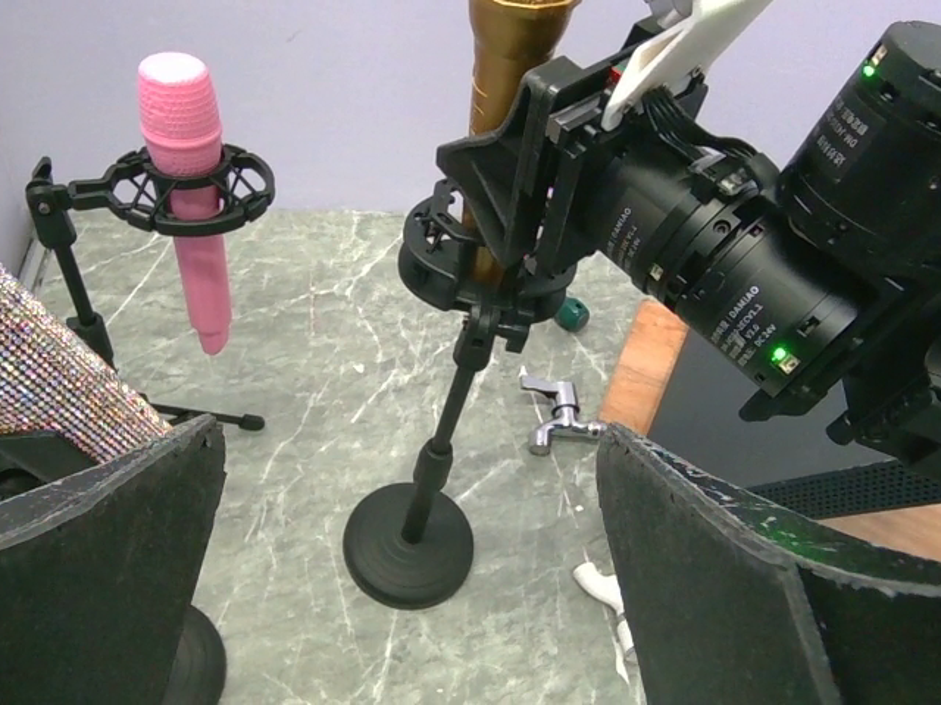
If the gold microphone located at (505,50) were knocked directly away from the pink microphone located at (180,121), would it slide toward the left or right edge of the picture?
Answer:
right
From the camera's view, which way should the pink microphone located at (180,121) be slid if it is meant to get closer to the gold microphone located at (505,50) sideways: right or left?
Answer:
right
